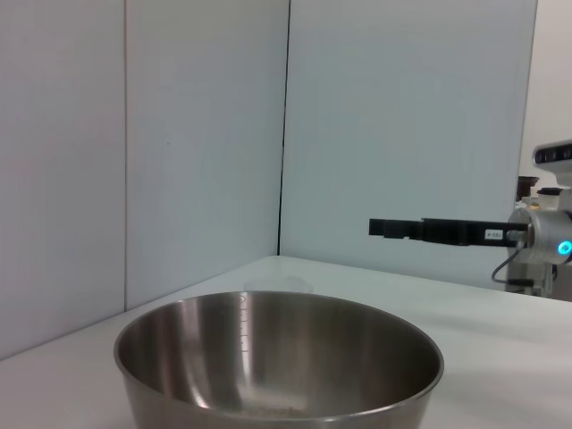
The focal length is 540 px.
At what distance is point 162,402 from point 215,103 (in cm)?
58.1

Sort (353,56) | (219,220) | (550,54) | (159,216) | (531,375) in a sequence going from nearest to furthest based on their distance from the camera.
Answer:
(531,375), (159,216), (219,220), (353,56), (550,54)

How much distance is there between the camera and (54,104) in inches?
21.73

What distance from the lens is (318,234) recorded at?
103.2 centimetres

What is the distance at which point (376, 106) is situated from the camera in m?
0.96

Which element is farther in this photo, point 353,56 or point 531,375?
point 353,56

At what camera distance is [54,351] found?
1.809ft

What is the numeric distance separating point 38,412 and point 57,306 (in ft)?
0.53

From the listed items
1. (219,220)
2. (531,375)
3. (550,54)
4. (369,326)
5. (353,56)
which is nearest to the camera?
(369,326)

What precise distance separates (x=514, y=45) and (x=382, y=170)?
11.05 inches

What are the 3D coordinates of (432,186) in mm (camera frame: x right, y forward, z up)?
(257, 925, 52)

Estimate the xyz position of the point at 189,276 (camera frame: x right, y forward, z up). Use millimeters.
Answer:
(-131, 789, -87)

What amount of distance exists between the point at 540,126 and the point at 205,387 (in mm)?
2690

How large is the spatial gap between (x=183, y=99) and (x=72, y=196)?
9.06 inches

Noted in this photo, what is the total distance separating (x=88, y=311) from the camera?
617 millimetres

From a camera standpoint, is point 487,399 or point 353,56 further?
point 353,56

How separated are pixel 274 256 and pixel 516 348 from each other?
1.579ft

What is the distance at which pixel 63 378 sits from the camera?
496 mm

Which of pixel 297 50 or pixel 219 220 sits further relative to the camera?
pixel 297 50

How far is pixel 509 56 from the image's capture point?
85.3 cm

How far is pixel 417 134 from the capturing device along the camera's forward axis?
3.049 feet

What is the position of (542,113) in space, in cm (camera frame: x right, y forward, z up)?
(128.8, 269.5, 50.9)

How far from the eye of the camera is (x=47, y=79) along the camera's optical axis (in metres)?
0.54
